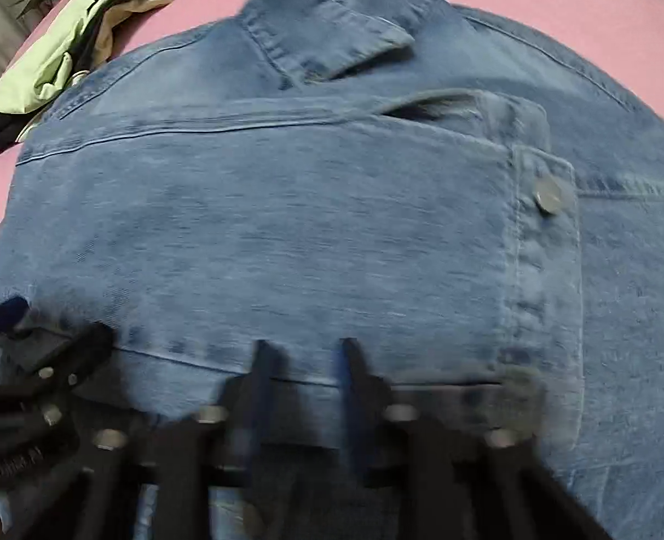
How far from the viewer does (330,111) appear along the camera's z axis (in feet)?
0.53

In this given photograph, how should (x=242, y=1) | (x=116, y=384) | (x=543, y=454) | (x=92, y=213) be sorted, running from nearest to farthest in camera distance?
(x=543, y=454) → (x=116, y=384) → (x=92, y=213) → (x=242, y=1)

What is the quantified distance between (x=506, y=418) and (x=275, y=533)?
0.10 m

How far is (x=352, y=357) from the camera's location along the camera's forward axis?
10.8 cm

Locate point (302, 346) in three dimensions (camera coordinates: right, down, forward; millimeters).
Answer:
(-11, 29, 126)

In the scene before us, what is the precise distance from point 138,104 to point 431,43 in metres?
0.21

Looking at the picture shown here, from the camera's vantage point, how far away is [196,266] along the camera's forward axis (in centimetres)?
14.2

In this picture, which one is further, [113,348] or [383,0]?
[383,0]

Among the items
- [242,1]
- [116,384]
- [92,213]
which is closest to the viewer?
[116,384]

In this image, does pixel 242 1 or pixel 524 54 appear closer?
pixel 524 54

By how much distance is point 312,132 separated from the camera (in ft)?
0.52

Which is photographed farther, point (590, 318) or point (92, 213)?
point (92, 213)

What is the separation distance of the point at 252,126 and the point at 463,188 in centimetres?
11.2

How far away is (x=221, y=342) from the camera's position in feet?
0.42

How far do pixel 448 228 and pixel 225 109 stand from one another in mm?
142

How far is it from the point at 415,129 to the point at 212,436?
0.15 m

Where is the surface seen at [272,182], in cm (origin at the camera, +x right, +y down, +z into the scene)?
(-2.8, -4.1, 15.3)

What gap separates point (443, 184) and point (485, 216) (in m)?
0.02

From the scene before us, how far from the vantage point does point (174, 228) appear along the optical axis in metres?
0.15

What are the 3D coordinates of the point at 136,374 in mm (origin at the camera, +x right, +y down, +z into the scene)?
(-89, 49, 130)

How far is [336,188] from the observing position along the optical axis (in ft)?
0.49

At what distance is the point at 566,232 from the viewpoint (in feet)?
0.42

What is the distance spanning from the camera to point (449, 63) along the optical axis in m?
0.17
